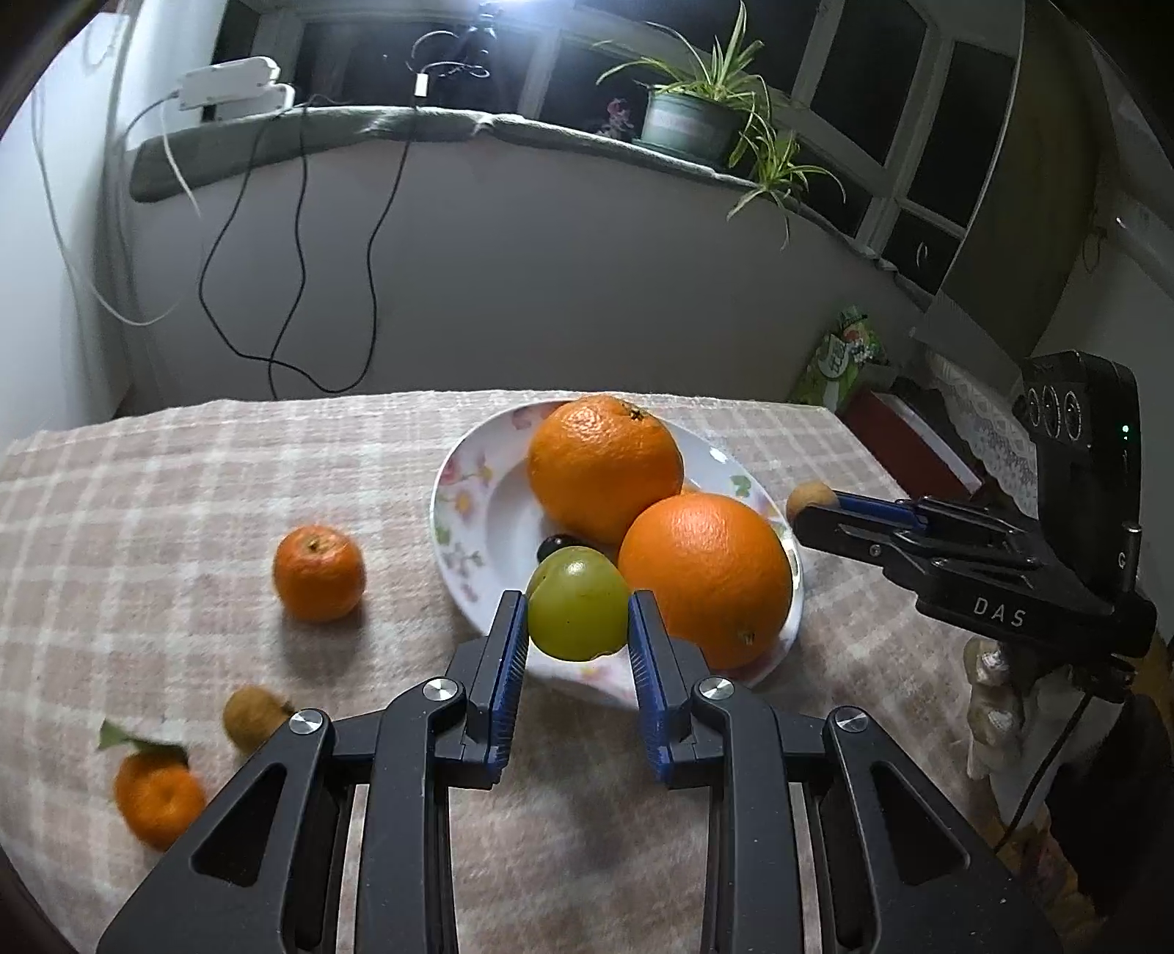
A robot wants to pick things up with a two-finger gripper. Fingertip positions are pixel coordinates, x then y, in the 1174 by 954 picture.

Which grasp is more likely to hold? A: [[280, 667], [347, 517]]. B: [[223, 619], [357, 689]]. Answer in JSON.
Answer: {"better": "A", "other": "misses"}

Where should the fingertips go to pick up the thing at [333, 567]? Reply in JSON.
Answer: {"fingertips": [[258, 612], [390, 565]]}

